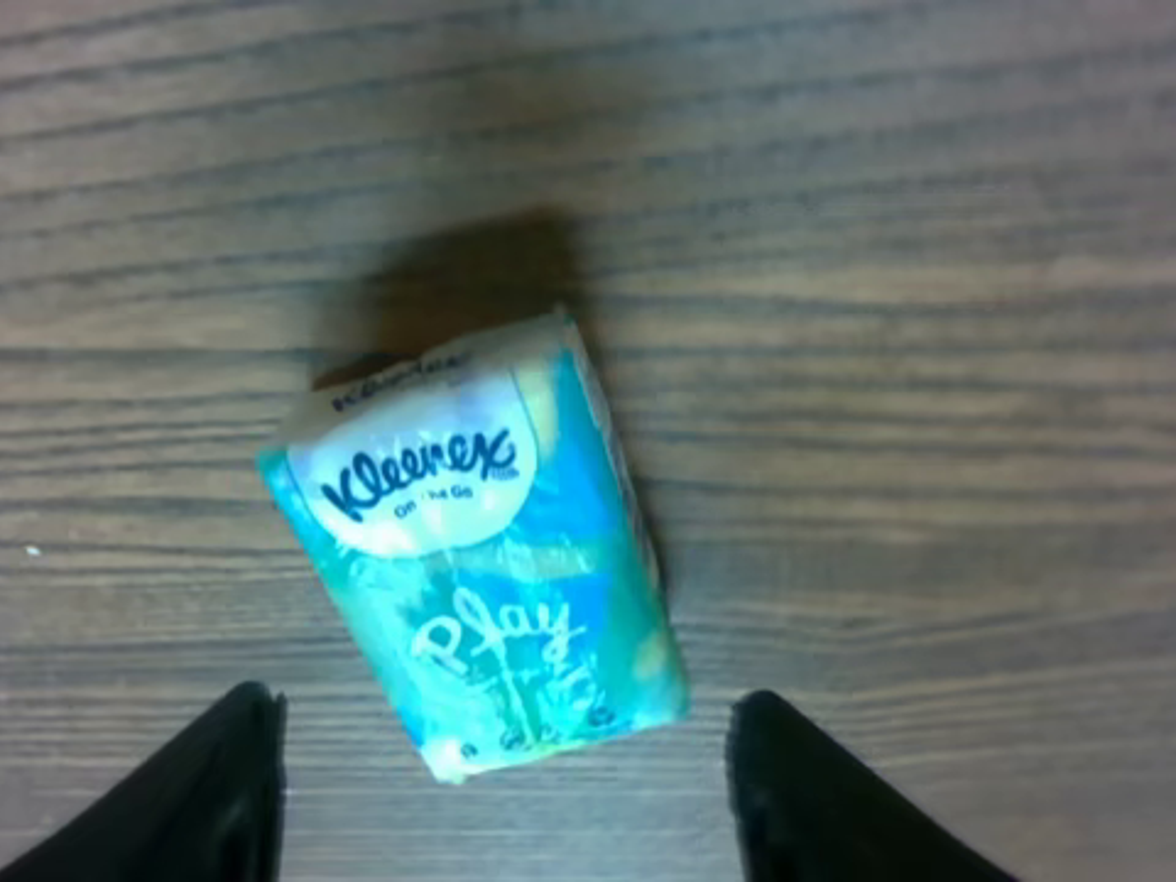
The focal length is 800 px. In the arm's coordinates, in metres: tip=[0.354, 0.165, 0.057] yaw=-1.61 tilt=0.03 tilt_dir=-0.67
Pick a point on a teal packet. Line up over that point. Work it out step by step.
Teal packet: at (444, 474)
Going straight down, the gripper lands at: (528, 577)
Error right in the image ≈ -0.013 m
Error up in the image ≈ 0.018 m
Image right, in the arm's axes = (cos(yaw), sin(yaw)) = (cos(-1.61), sin(-1.61)) = (-0.039, -0.999)
Image up, in the arm's axes = (-sin(yaw), cos(yaw)) = (0.999, -0.039)
Move = error right * image right + error up * image up = -0.013 * (-0.039, -0.999) + 0.018 * (0.999, -0.039) = (0.018, 0.012) m
New position = tip + move = (0.354, 0.165) + (0.018, 0.012) = (0.372, 0.177) m
Length of the move = sqrt(0.018^2 + 0.012^2) = 0.022 m
Lined up to begin with (within 0.02 m)? 0.022 >= 0.02, so no
